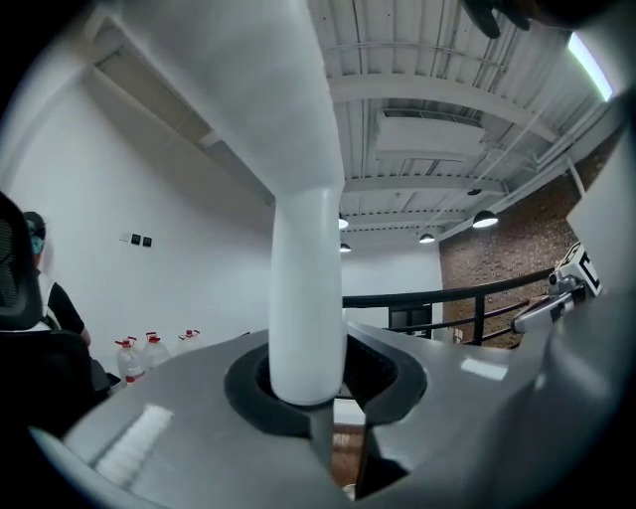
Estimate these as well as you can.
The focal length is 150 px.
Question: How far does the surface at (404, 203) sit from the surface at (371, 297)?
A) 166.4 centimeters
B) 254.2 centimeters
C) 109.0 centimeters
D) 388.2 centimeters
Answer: D

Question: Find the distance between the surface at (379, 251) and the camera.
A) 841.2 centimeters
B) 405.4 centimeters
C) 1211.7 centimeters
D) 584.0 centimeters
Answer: D

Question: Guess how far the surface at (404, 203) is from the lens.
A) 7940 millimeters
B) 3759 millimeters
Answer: B

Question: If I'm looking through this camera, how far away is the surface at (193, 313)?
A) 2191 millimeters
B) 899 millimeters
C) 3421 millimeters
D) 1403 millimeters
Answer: D

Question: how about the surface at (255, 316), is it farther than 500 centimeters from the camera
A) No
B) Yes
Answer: A

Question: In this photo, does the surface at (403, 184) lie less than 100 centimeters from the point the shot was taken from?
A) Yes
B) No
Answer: B

